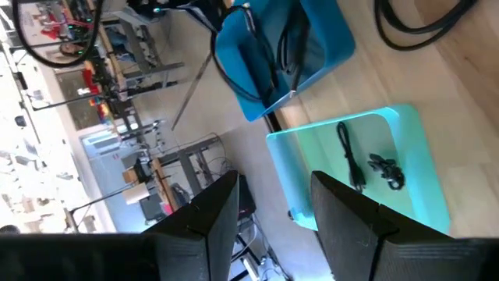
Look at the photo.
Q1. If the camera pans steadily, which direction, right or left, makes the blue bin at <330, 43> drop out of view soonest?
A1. Left

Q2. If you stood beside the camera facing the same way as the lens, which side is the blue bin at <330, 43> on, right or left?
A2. Right

